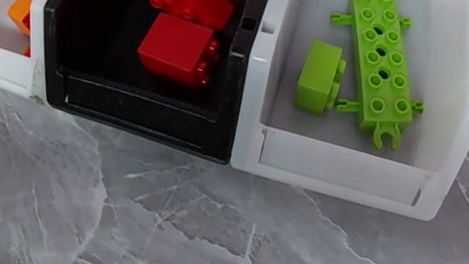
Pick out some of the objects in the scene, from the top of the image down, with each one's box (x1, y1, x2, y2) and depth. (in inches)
1. red toy block: [138, 13, 219, 88]; 10.3 in
2. green toy block: [295, 40, 346, 114]; 9.3 in

